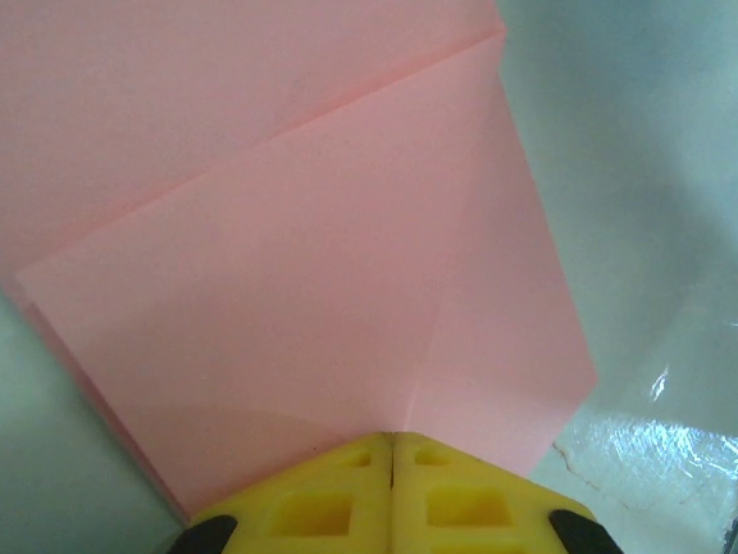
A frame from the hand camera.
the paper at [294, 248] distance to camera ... 0.08 metres.
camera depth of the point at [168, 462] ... 0.07 metres.
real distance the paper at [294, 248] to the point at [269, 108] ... 0.02 metres.
